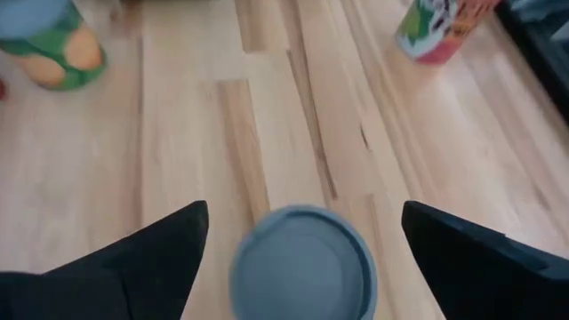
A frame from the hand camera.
Q1. Looking from the camera, how much further away is the surface at [183, 44] than the surface at [68, 165] in centimeters? Roughly is fine.
A1. 6 cm

Q2. Now find how far the surface at [68, 165] is from the surface at [304, 23]. (Unit: centimeters) Roughly is fine.
A2. 25 cm

Q3. The surface at [521, 301] is how far from the camera in centimeters? Roughly is fine.
A3. 6 cm

Q4. The surface at [521, 301] and the surface at [236, 82]: distance in centimeters? Roughly is fine.
A4. 25 cm

